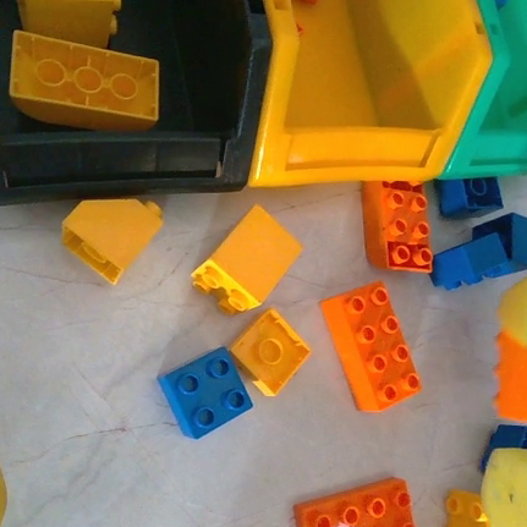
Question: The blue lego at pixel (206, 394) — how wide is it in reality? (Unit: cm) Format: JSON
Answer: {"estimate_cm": 3.3}

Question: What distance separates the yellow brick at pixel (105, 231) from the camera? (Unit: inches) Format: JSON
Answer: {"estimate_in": 7.9}

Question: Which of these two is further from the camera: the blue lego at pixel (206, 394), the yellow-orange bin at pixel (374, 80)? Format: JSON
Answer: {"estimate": "yellow-orange bin"}

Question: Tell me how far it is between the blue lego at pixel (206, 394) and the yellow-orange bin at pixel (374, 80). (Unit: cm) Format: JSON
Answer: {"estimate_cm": 21.9}

